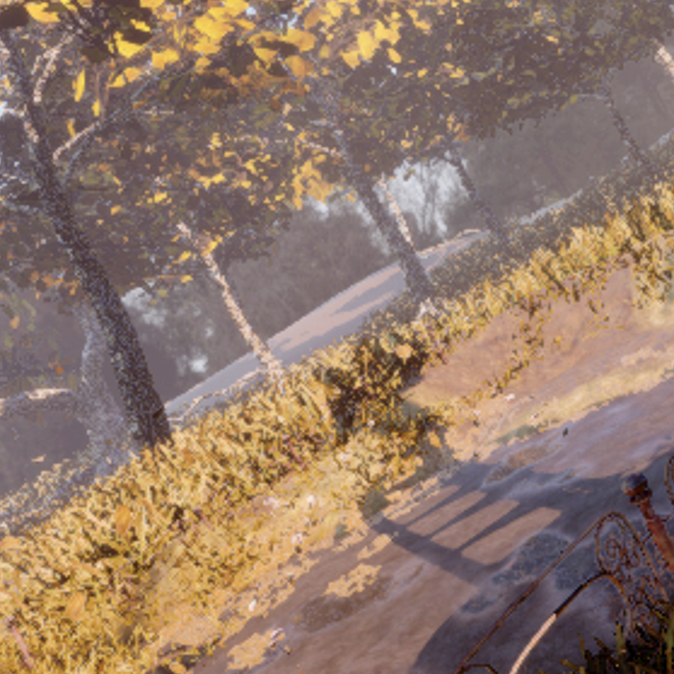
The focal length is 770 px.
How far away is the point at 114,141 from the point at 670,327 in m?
44.4

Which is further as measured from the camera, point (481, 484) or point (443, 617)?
point (481, 484)

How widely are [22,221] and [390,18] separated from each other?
25.9 m

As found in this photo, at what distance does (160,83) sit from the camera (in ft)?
93.1

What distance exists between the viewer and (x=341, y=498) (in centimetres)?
1449

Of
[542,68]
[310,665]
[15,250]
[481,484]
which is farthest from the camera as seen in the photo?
[15,250]

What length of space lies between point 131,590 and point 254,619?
163 inches

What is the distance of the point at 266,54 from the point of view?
31428 millimetres

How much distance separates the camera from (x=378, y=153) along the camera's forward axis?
172 feet

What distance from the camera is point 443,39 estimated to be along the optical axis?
51.7m

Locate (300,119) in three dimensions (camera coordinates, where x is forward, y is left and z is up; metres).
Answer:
(55.85, 2.25, 15.71)

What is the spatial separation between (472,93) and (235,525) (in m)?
36.0

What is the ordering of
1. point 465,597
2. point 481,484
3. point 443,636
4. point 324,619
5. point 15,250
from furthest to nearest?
point 15,250
point 481,484
point 324,619
point 465,597
point 443,636

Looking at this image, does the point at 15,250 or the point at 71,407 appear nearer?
the point at 15,250

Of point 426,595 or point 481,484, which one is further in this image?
point 481,484

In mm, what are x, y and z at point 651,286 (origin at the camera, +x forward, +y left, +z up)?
(15614, -6761, 1087)

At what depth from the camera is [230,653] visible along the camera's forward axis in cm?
1083

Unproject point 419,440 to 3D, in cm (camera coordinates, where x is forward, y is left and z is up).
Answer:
(1514, -169, -196)

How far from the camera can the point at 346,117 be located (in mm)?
54456

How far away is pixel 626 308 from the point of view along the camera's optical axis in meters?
16.4

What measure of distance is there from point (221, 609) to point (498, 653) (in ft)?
24.7

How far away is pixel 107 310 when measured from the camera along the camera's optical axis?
27.9m

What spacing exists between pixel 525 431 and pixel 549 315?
16.5 ft
